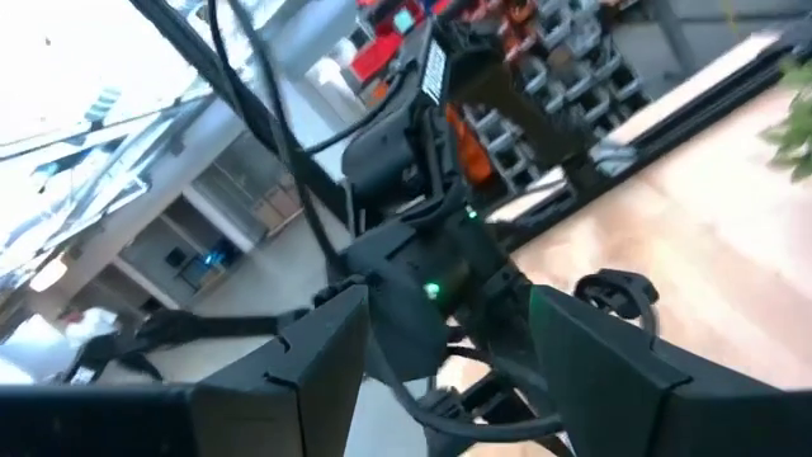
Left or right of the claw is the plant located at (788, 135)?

right

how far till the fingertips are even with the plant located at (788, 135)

272mm

